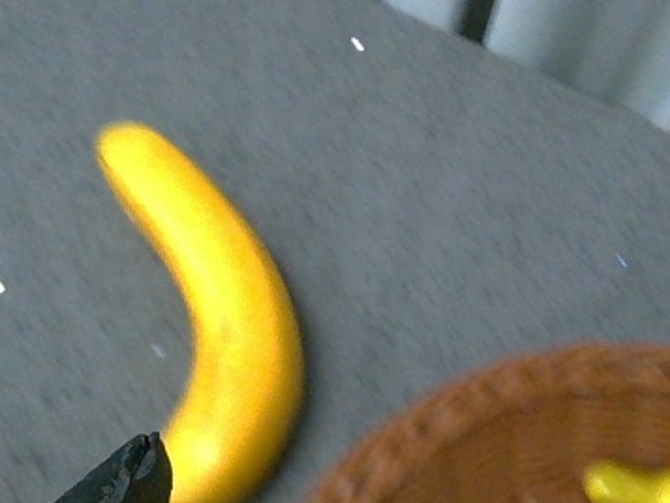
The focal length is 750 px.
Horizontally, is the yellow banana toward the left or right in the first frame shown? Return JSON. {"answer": "left"}
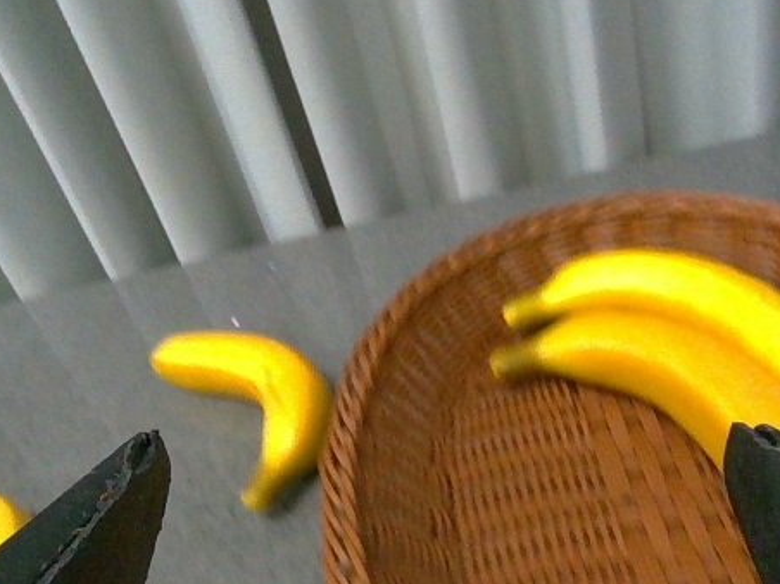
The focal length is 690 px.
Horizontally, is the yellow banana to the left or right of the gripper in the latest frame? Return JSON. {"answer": "right"}
